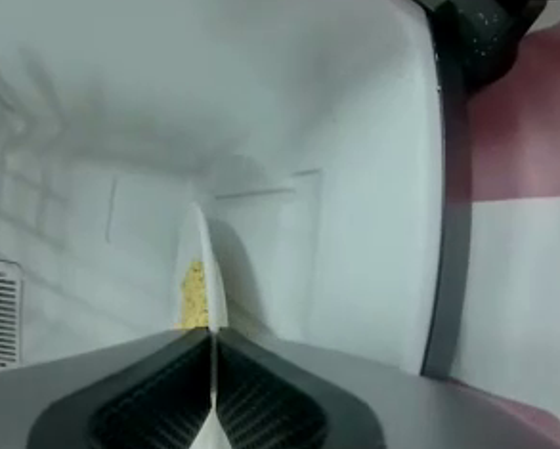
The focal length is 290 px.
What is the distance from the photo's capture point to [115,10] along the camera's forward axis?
0.07m

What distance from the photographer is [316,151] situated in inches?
4.48

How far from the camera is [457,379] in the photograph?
0.11 meters

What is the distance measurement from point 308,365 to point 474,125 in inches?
4.64

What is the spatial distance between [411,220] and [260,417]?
0.07 metres

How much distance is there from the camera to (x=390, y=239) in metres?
0.09

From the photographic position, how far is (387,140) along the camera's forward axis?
0.09m

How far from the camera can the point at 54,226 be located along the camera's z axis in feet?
0.63

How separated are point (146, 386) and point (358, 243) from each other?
0.08m

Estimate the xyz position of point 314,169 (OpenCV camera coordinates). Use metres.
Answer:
(0.014, -0.022, 0.115)

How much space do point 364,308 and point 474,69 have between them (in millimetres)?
99

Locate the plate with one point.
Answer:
(201, 268)

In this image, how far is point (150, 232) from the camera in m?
0.23

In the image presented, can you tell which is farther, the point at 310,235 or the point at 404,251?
the point at 310,235

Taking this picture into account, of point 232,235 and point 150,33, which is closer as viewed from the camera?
point 150,33

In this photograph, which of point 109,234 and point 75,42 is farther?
point 109,234

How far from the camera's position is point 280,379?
0.08 m

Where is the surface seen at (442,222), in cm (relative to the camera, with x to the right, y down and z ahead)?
(4.8, 0.0, 8.4)
